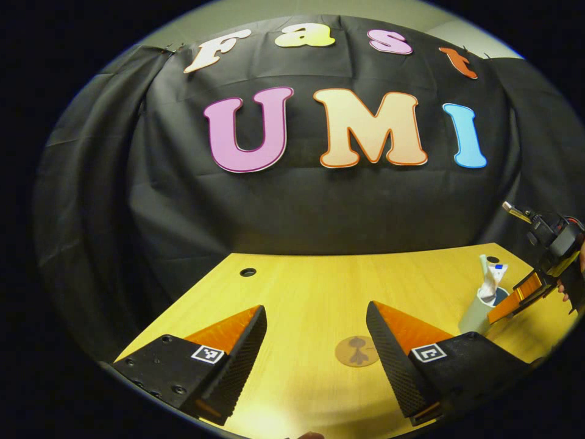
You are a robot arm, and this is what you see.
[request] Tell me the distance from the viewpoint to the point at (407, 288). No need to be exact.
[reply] Roughly 16 inches from the viewpoint.
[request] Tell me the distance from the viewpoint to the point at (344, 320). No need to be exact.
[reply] Roughly 13 inches from the viewpoint.
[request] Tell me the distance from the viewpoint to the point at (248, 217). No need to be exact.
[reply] Roughly 24 inches from the viewpoint.
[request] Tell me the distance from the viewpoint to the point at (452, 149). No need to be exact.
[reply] Roughly 18 inches from the viewpoint.
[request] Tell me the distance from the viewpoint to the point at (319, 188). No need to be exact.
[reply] Roughly 22 inches from the viewpoint.
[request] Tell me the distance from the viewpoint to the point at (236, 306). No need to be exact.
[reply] Roughly 16 inches from the viewpoint.
